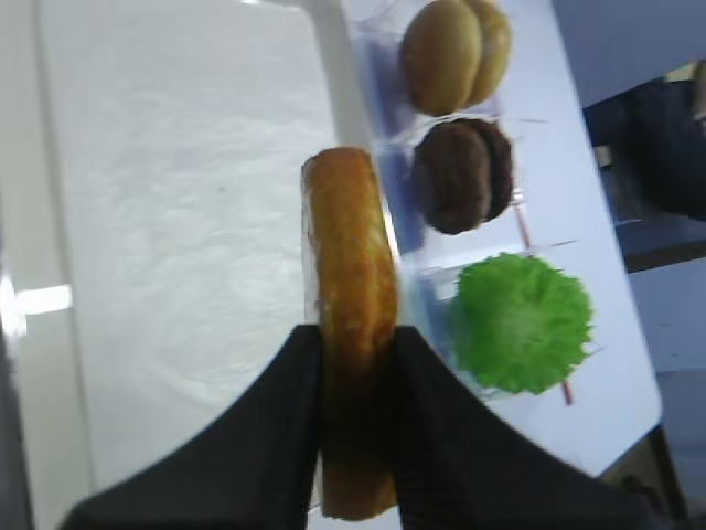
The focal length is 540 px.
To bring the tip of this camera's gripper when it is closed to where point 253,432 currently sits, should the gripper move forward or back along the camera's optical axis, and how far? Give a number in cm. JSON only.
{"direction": "back", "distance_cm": 4.6}

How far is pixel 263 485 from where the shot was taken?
2.39 inches

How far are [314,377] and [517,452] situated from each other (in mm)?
42

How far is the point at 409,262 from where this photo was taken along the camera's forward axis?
0.454 m

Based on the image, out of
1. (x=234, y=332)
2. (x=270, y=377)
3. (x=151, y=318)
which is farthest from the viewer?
(x=234, y=332)

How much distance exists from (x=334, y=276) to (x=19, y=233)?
236mm

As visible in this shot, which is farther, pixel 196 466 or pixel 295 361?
pixel 295 361

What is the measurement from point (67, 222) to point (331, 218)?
232mm

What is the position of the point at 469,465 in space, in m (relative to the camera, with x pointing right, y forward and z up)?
(0.014, 0.066, -0.027)

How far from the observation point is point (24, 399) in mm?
263

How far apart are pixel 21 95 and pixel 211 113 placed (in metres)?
0.110

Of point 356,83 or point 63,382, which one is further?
point 356,83

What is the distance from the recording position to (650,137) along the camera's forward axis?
1.380m

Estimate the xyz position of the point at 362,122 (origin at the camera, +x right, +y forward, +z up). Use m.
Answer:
(0.007, 0.451, 0.098)

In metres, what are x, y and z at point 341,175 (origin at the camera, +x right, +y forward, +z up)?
(-0.003, 0.124, 0.015)

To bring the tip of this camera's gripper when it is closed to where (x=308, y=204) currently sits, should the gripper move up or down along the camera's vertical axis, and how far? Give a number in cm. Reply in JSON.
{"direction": "up", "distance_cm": 3.6}

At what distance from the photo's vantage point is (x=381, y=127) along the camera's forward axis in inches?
18.31

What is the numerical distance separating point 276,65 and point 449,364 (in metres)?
0.278

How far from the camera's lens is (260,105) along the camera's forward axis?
0.392 metres

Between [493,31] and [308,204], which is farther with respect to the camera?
[493,31]

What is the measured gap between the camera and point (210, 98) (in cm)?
36.8

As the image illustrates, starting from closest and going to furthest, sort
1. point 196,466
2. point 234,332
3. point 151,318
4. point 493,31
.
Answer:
point 196,466, point 151,318, point 234,332, point 493,31

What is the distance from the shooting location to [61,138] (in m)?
0.303

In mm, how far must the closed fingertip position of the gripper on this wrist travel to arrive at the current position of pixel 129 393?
220

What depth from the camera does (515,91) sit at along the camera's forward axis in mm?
623

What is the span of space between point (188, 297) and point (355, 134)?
0.645ft

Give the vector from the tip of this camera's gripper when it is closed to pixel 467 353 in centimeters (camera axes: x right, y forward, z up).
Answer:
(9.2, 32.3, -6.6)
